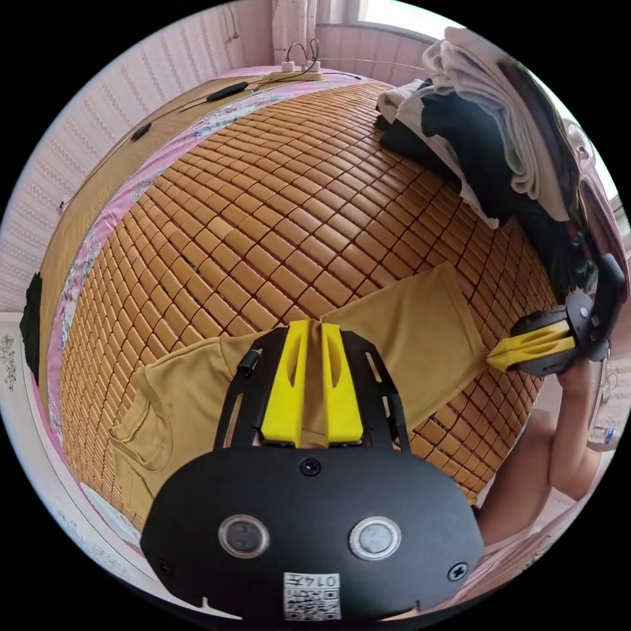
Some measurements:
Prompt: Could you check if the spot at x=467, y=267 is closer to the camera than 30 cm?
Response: Yep

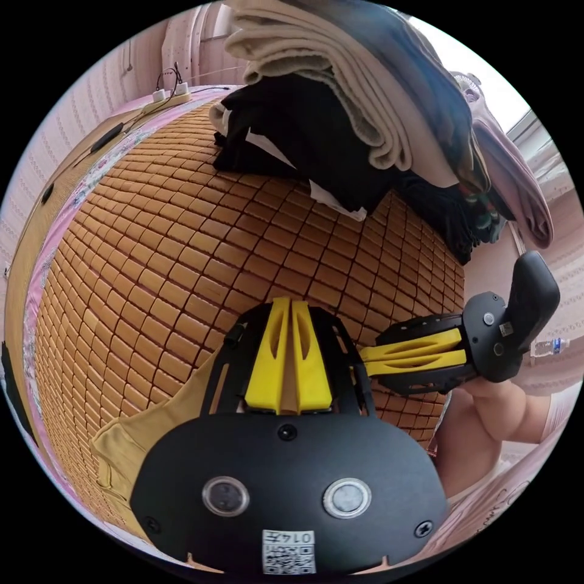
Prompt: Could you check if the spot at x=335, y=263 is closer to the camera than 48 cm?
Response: Yep

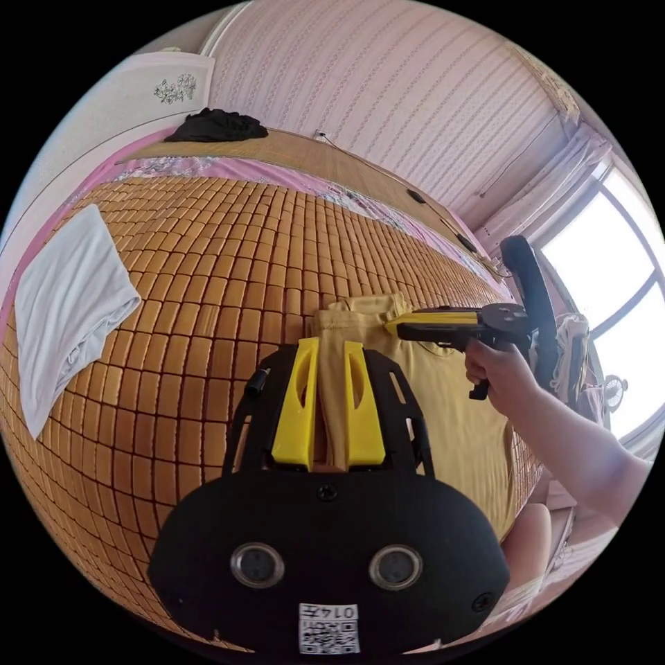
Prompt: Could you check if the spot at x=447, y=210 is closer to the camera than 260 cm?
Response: Yep

